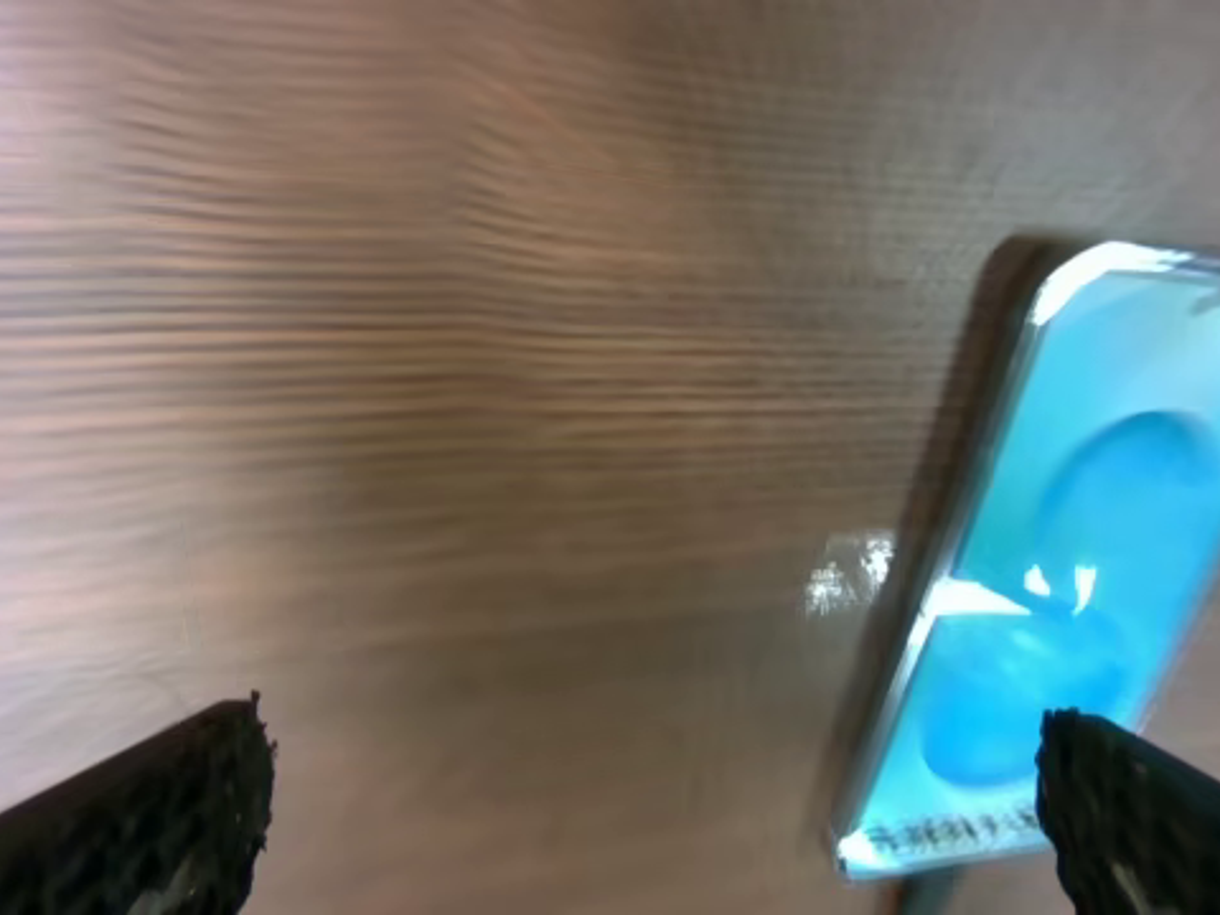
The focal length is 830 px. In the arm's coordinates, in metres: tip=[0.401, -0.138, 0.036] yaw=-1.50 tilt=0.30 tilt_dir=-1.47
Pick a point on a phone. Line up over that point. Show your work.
Phone: pixel (1180, 344)
Where the gripper would land: (579, 545)
Offset right in the image ≈ 0.108 m
Offset up in the image ≈ 0.027 m
Image right, in the arm's axes = (cos(yaw), sin(yaw)) = (cos(-1.50), sin(-1.50)) = (0.071, -0.997)
Image up, in the arm's axes = (-sin(yaw), cos(yaw)) = (0.997, 0.071)
Move = offset right × image right + offset up × image up = 0.108 × (0.071, -0.997) + 0.027 × (0.997, 0.071) = (0.035, -0.106) m
Goal = tip + move = (0.401, -0.138) + (0.035, -0.106) = (0.436, -0.244) m
Distance to move = √(0.035² + (-0.106)²) = 0.112 m
Lined up before moving (within 0.02 m)? 0.112 ≥ 0.02, so no
